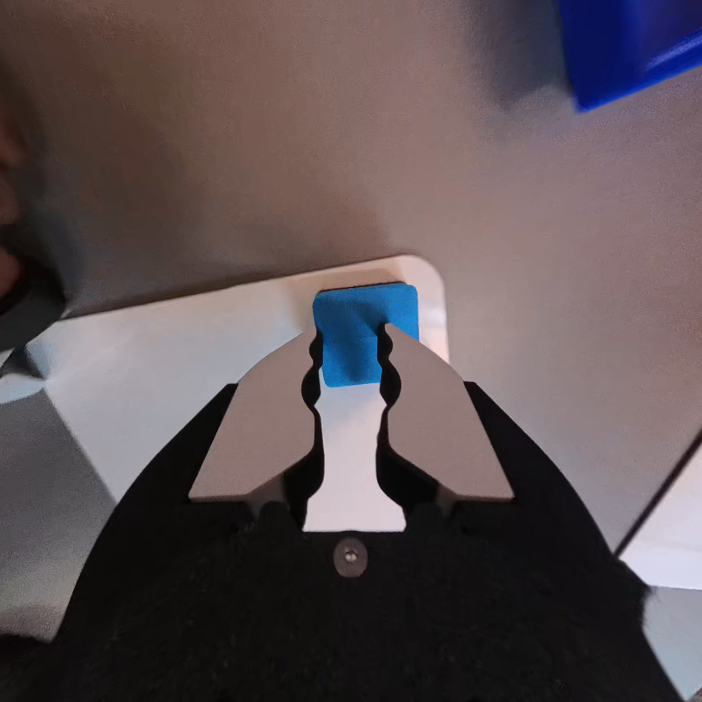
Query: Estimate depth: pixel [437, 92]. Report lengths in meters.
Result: 0.130
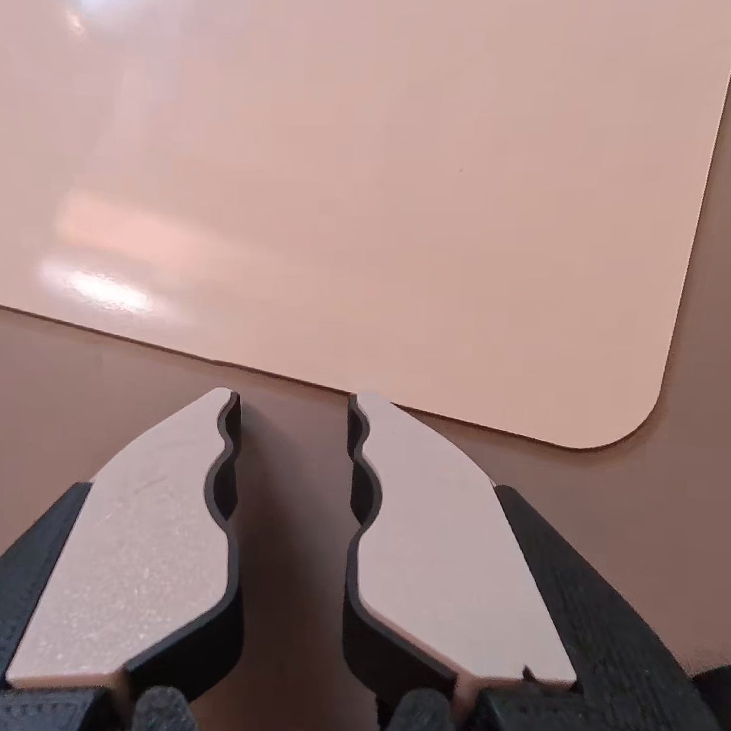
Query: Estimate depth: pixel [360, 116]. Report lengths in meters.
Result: 0.166
